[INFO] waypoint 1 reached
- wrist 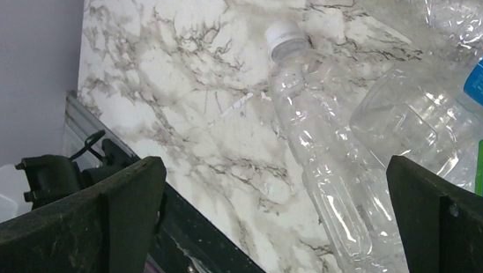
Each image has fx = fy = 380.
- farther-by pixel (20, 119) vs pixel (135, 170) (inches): 25.6
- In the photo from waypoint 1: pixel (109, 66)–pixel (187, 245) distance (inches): 12.8
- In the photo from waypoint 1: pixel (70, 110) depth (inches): 31.7
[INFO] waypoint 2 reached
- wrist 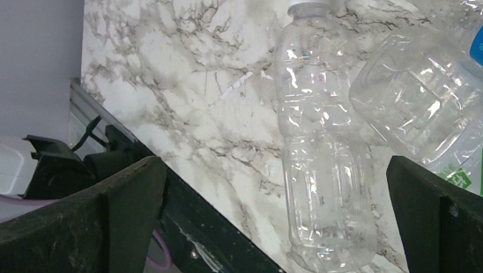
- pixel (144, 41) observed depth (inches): 21.7
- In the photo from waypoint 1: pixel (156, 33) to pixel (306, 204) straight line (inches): 12.6
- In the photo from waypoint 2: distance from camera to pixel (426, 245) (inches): 4.1
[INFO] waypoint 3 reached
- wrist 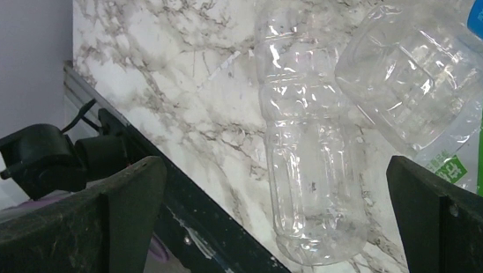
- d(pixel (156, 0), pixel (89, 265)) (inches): 16.6
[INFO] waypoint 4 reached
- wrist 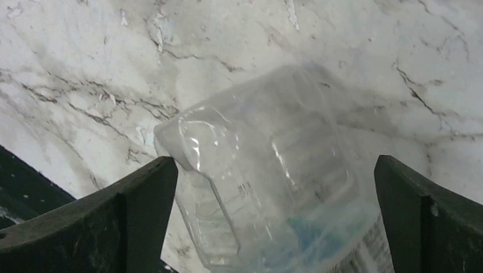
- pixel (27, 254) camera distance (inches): 2.7
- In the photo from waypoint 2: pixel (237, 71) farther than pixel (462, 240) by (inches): 12.5
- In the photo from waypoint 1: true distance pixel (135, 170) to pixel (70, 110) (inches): 29.3
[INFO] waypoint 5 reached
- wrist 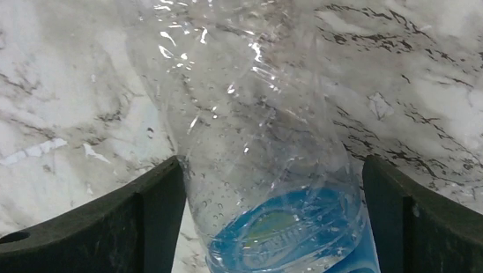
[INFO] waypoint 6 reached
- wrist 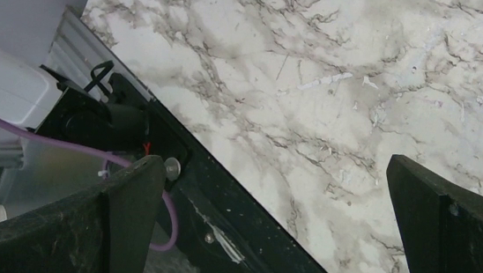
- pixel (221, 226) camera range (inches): 18.2
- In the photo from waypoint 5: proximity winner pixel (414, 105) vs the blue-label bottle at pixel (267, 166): pixel (414, 105)
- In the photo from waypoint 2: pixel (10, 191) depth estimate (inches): 19.3
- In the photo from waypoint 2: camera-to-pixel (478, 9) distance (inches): 8.3
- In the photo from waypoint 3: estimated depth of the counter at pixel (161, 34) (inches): 18.6
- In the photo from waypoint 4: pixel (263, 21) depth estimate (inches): 6.7
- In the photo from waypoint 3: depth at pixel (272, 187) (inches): 13.8
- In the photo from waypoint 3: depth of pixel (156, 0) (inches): 18.4
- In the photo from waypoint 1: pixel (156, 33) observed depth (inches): 20.9
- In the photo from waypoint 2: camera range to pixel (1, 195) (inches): 19.7
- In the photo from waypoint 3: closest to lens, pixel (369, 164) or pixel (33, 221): pixel (33, 221)
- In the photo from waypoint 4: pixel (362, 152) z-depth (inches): 6.8
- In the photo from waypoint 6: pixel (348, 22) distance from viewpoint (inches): 14.1
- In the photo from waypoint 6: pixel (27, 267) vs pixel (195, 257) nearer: pixel (27, 267)
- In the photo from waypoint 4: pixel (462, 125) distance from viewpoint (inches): 5.8
